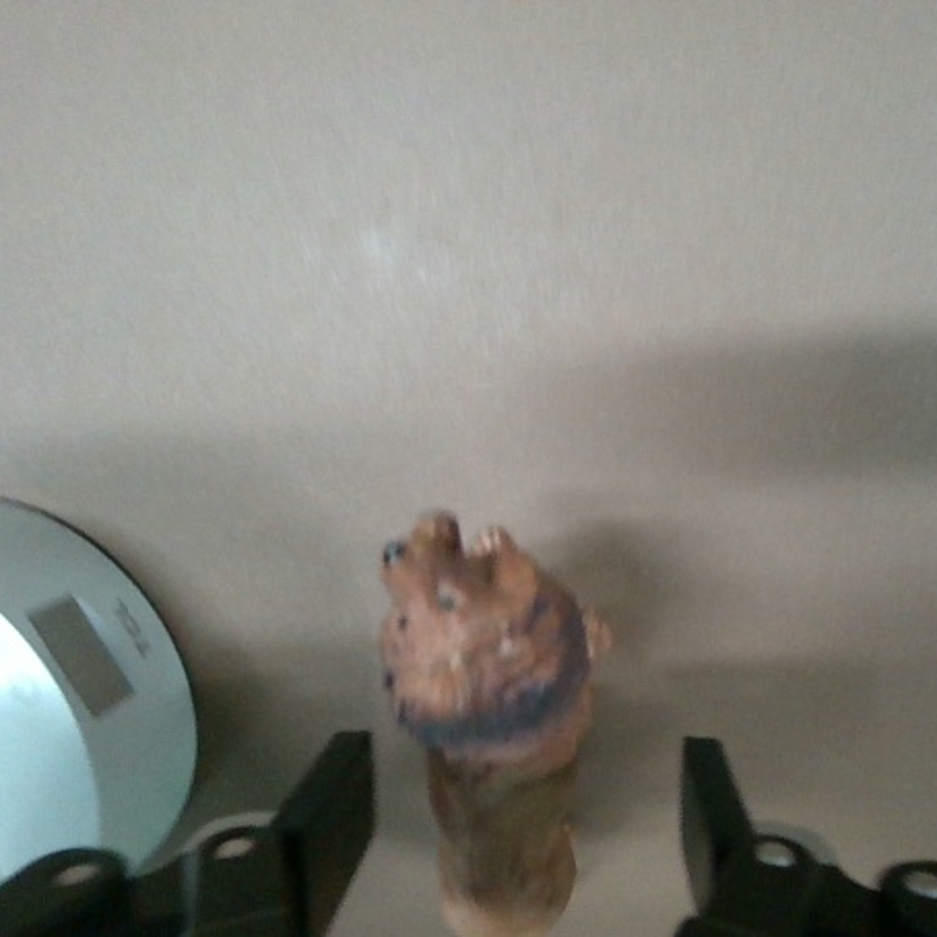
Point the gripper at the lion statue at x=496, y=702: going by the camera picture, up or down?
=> Up
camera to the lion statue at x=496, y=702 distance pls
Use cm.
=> 12.2 centimetres
